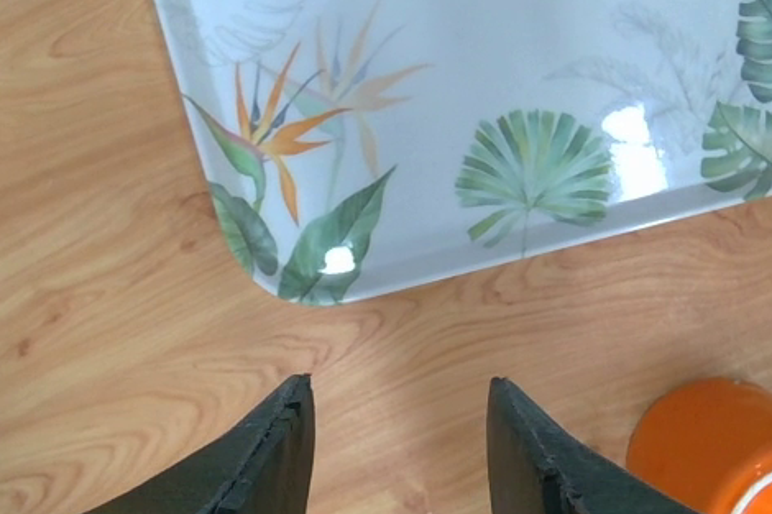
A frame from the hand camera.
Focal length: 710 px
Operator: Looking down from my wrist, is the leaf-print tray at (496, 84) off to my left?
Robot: no
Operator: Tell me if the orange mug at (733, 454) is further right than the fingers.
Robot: yes
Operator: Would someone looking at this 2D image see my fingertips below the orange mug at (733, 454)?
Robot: no
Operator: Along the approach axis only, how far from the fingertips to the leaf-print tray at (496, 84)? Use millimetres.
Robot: 199 mm
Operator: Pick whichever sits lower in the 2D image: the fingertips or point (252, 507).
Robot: point (252, 507)
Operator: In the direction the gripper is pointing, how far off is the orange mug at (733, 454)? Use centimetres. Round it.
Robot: 5 cm
